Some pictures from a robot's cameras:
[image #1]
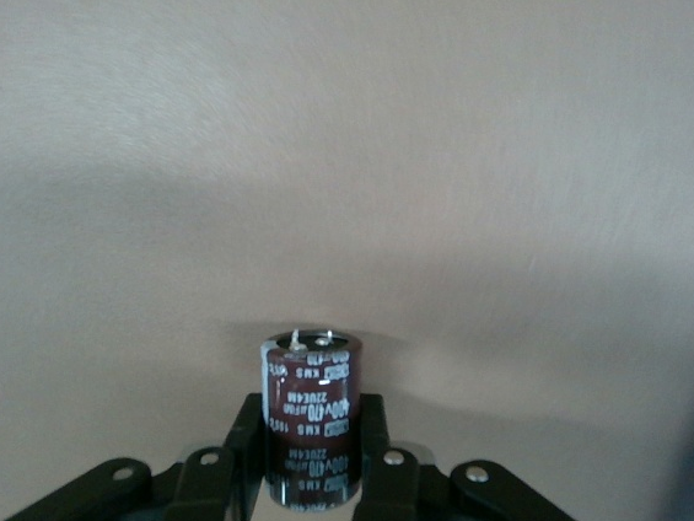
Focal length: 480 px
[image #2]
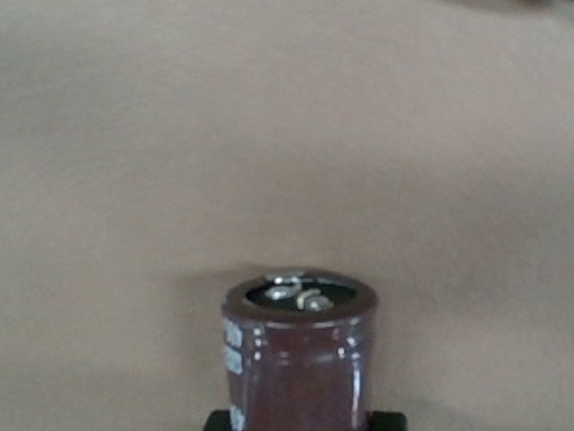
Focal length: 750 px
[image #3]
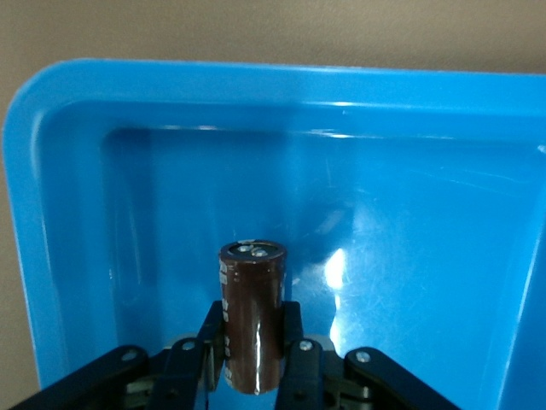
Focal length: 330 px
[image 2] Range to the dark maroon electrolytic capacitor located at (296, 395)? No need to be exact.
13 centimeters.
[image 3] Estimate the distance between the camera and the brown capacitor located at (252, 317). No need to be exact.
13 centimeters.
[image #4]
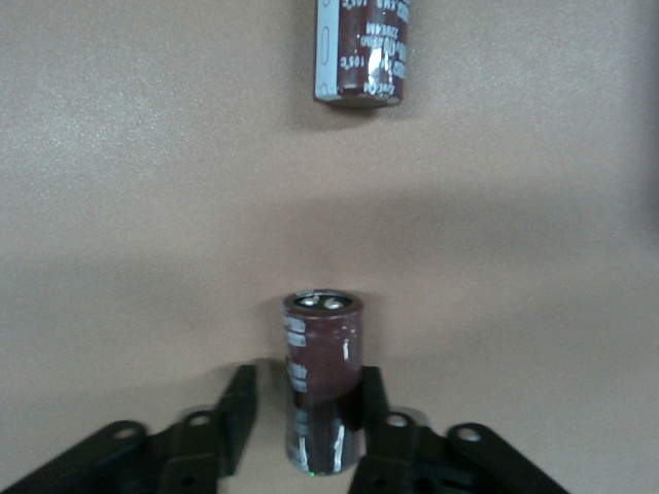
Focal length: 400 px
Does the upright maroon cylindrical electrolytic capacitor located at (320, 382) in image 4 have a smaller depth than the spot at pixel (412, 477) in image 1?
No.
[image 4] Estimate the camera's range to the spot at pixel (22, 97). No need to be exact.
14 centimeters.
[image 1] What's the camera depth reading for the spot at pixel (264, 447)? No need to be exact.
14 centimeters.
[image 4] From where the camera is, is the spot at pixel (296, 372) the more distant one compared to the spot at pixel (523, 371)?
No.
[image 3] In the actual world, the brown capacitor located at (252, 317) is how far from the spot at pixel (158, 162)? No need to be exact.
8 centimeters.
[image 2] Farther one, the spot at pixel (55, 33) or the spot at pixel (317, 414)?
The spot at pixel (55, 33).
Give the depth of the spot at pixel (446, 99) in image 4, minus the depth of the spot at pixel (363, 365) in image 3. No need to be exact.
4 centimeters.
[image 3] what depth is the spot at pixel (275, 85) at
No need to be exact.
12 centimeters.
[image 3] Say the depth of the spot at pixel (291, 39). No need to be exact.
14 centimeters.
